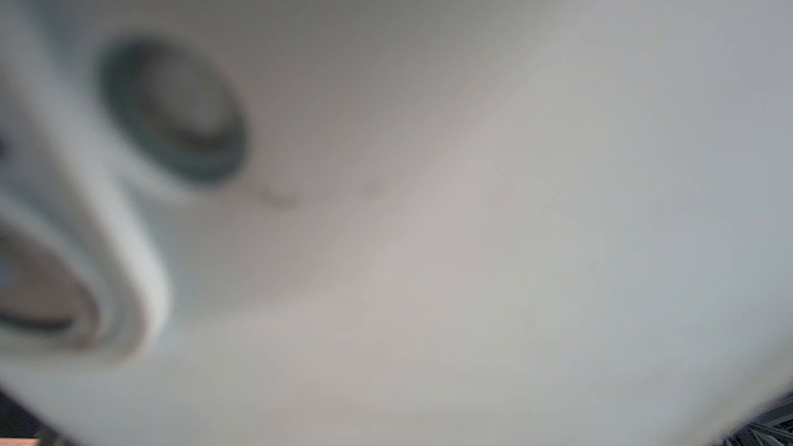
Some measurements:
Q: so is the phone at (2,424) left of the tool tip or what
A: Yep.
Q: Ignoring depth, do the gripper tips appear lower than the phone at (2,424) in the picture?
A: Nope.
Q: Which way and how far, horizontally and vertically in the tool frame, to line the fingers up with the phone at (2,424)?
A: 24.8 centimetres to the left / 15.3 centimetres down.
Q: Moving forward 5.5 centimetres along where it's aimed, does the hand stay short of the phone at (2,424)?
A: Yep.
